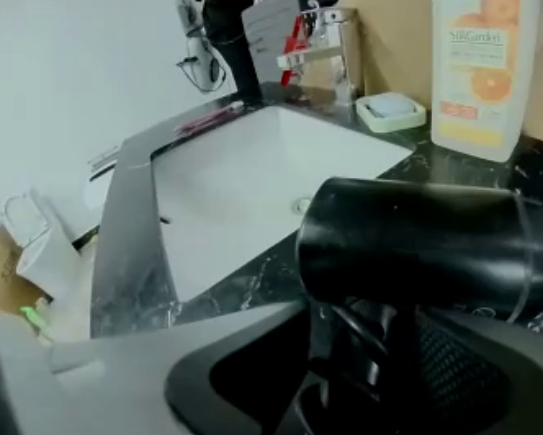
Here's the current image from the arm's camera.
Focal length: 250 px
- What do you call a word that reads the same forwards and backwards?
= A palindrome
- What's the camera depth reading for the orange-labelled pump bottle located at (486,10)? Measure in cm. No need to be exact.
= 10
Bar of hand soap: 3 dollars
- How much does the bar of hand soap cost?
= 3 dollars
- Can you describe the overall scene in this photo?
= A white rectangular sink is set into a dark, marble-look counter with a silver tap at the back. A soap dish and a bottle with orange fruit pictures stand on the counter. A shiny black cylindrical object fills much of the foreground, with a pale wall behind at the left.
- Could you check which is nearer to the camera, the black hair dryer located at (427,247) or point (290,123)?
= black hair dryer located at (427,247)
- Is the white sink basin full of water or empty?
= Empty
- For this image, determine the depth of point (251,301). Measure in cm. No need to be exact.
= 18
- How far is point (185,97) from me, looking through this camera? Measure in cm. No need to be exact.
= 220
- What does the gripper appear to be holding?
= A black cylindrical object, like a hair dryer
